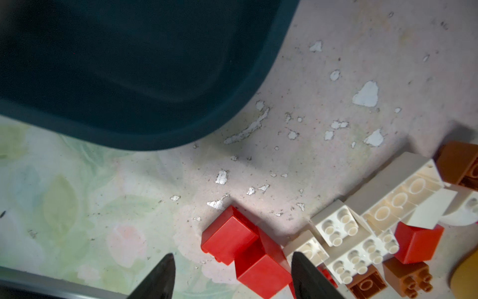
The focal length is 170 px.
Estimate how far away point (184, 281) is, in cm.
16.7
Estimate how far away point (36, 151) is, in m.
0.116
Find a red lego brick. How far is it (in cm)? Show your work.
Position in the image: (229, 235)
Endpoints: (212, 222), (242, 251)
Apparent size = sqrt((242 - 212)**2 + (251 - 222)**2) = 42 px
Actual size ~ 3.4 cm
Distance = focal length * actual size / apparent size = 170 * 3.4 / 42 = 13.8 cm
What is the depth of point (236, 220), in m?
0.132
